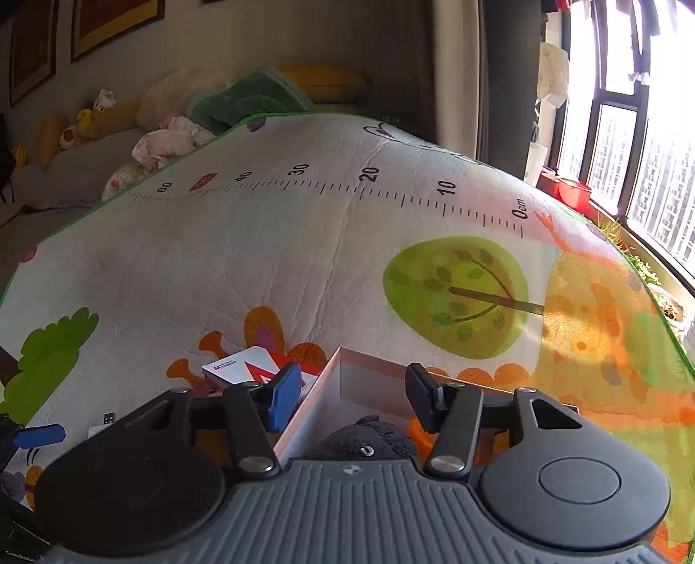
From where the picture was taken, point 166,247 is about 39.3 cm away.
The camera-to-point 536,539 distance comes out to 3.4 cm.
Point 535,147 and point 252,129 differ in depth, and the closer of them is point 252,129.
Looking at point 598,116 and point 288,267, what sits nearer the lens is point 288,267.
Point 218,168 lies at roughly 53.8 cm from the camera.
